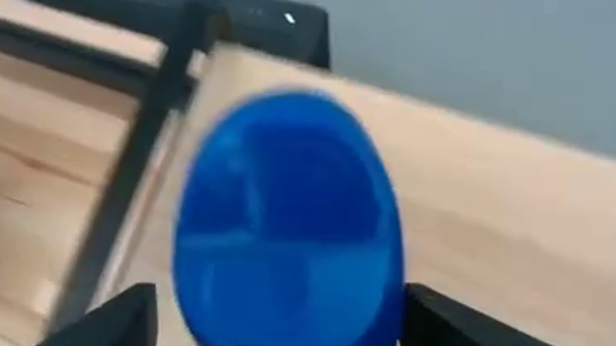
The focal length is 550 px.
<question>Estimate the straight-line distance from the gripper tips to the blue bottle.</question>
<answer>From the end effector fingertips to the blue bottle it is 23 millimetres.</answer>
